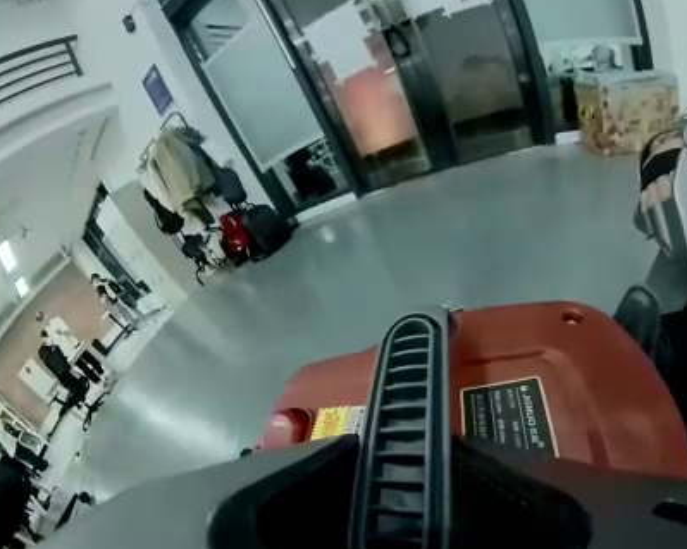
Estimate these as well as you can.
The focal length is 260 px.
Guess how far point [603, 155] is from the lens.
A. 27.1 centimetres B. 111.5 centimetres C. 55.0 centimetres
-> B
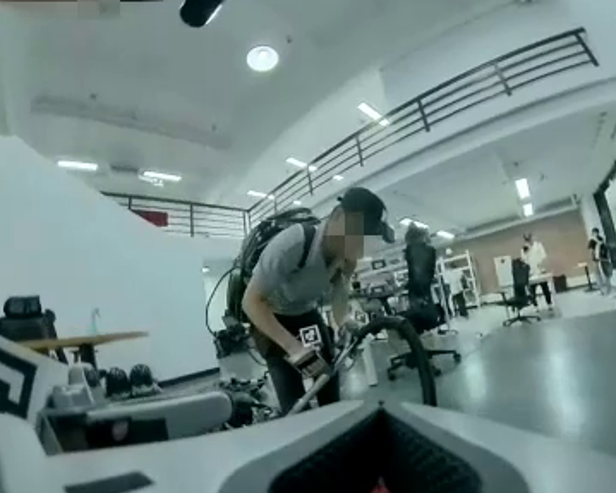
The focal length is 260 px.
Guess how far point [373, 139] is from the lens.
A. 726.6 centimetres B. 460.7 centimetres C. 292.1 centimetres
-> B
